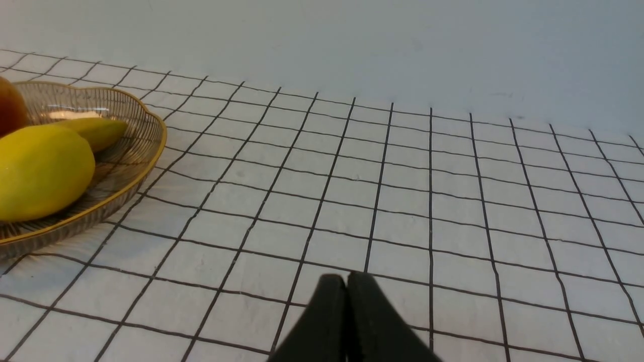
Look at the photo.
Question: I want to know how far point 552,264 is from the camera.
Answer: Looks like 0.343 m.

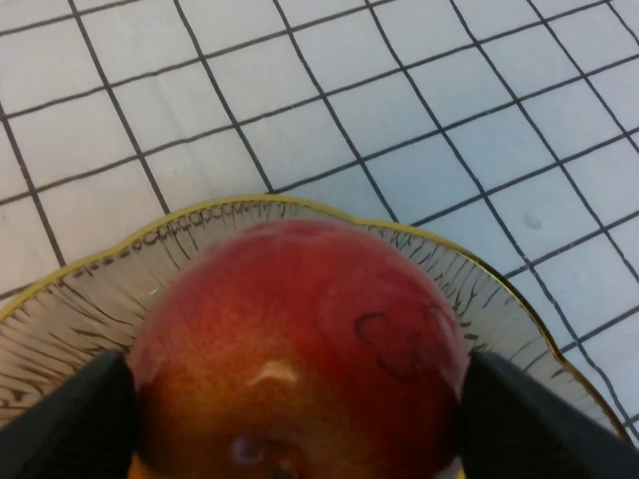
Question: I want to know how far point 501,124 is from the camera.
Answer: Looks like 0.325 m.

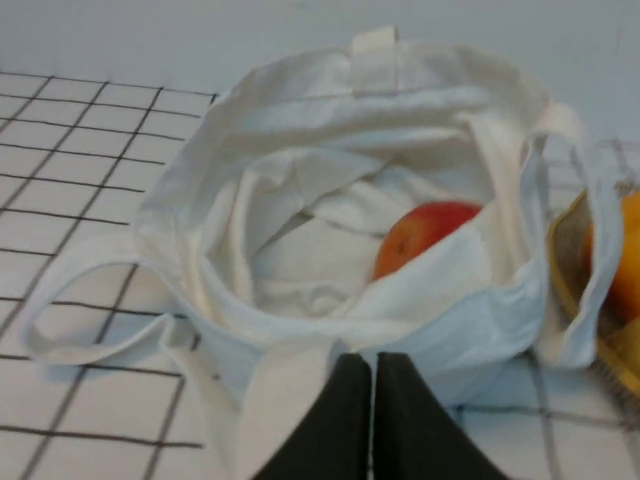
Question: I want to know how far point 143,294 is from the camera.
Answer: Looks like 0.336 m.

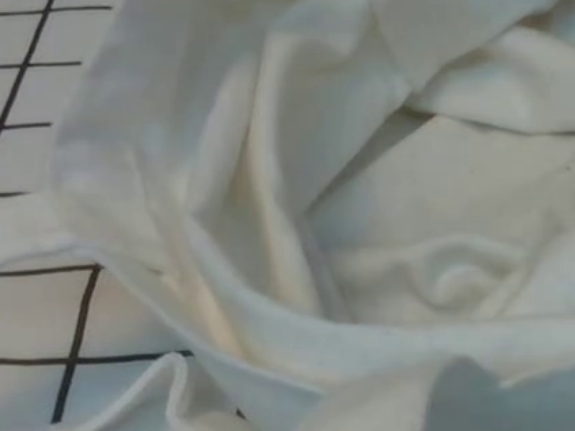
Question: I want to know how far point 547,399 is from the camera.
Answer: Looks like 0.221 m.

